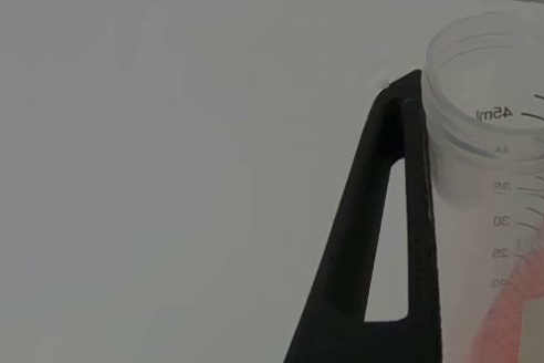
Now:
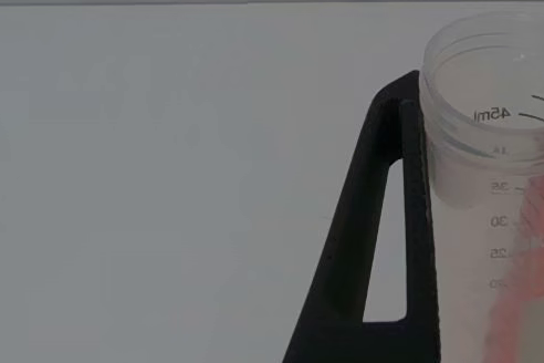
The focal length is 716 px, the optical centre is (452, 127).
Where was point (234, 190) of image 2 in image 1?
[239, 154]
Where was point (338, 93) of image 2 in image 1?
[348, 70]
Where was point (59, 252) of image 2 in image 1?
[57, 198]
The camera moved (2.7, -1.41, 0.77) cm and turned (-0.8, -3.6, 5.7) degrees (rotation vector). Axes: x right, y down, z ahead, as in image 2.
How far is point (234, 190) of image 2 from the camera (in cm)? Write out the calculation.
In image 1: (239, 154)
Lens distortion: small
Without the rotation = (239, 154) rotated by (0.8, 3.6, -5.7) degrees = (290, 162)
Parallax in x = 290 - 234 = 56 px
Pixels from centre = 290 - 452 = -162 px
Depth = (focal length * move right - pixels from centre * move ahead) / parallax = (716 * 2.7 - (-162) * 0.77) / 56 = (1933.2 - (-124.74)) / 56 = 2057.94 / 56 = 36.7 cm
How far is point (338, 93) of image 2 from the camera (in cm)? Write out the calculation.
In image 1: (348, 70)
Lens distortion: small
Without the rotation = (348, 70) rotated by (0.8, 3.6, -5.7) degrees = (388, 69)
Parallax in x = 388 - 338 = 50 px
Pixels from centre = 388 - 452 = -64 px
Depth = (focal length * move right - pixels from centre * move ahead) / parallax = (716 * 2.7 - (-64) * 0.77) / 50 = (1933.2 - (-49.28)) / 50 = 1982.48 / 50 = 39.6 cm
